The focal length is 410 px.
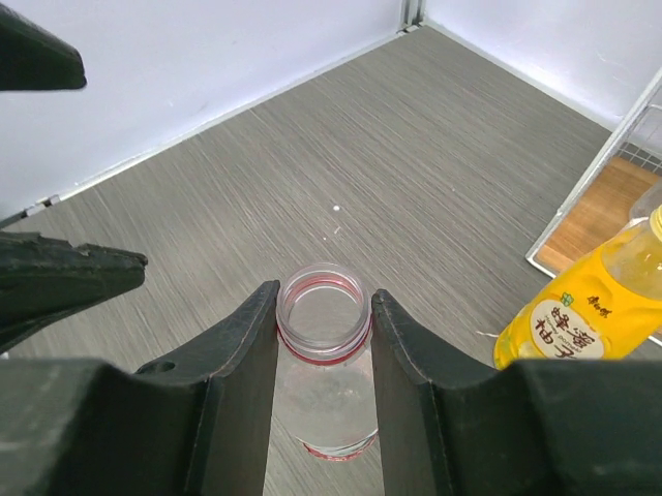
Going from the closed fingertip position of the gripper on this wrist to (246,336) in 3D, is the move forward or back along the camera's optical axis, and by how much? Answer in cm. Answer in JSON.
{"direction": "back", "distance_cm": 5.5}

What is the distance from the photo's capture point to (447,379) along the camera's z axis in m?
0.067

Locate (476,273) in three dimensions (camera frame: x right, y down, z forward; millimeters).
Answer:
(144, 26, 406)

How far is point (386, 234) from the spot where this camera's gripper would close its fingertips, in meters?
0.296

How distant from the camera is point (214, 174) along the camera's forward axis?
496 mm

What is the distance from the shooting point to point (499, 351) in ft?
1.125

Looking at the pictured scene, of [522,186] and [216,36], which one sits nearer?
[522,186]

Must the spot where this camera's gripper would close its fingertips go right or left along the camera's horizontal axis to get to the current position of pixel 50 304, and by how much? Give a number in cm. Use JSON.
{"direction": "left", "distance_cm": 7.3}

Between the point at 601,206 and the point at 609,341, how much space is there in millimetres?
255

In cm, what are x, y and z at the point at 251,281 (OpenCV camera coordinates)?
(-8.2, 3.5, 41.2)

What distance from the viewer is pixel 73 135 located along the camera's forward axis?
20.15 inches

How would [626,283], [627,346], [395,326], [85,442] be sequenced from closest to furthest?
[85,442]
[395,326]
[626,283]
[627,346]

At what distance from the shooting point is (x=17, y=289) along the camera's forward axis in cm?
9.5

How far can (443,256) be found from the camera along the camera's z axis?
0.418 m

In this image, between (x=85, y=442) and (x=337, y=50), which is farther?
(x=337, y=50)

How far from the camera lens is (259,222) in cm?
45.2

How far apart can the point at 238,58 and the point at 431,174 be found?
0.328 m

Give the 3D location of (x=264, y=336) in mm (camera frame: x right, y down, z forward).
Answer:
(-18, 23, 107)

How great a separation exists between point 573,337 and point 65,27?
0.557 meters

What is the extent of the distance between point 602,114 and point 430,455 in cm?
61.5

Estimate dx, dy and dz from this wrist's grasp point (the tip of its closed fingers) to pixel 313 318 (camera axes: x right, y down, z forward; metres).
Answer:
(-0.003, 0.004, -0.022)

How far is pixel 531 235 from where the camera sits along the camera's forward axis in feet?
1.406

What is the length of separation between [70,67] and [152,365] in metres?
0.138

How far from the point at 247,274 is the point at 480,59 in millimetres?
476

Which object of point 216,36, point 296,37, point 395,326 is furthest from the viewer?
point 296,37

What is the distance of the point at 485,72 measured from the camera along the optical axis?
1.918 feet

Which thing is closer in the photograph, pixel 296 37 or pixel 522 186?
pixel 522 186
